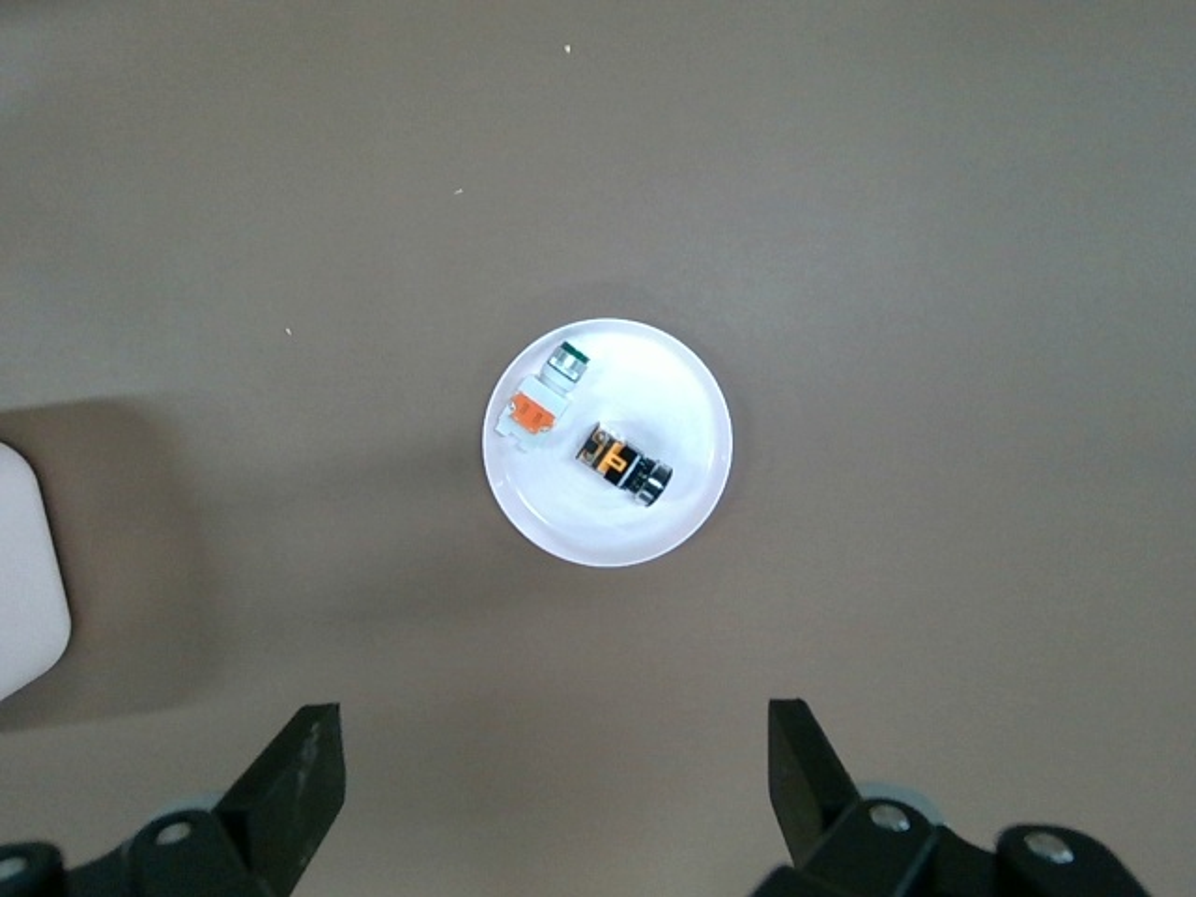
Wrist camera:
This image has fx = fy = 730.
Operator: In the real world, how wide is the pale pink plate? Roughly is fine.
Robot: It's about 19 centimetres across.
Operator: I want to know how far the white box seen at (23,561) is from the orange switch seen at (623,464). Roughly is fine.
Robot: Best guess: 45 centimetres.
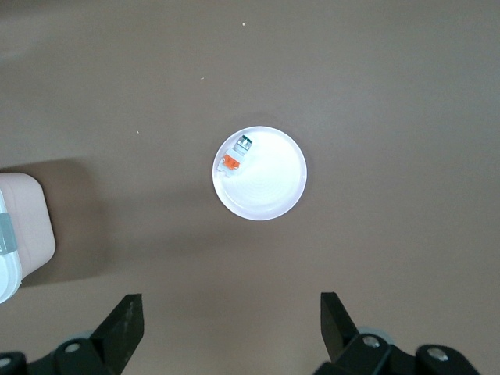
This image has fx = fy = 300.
Operator: In the real world, how wide is the pink plate? Roughly is fine.
Robot: It's about 19 centimetres across.
Operator: I want to know how far the box seen at (24,230) is from the pink plate seen at (269,195). Roughly is fine.
Robot: Best guess: 46 centimetres.
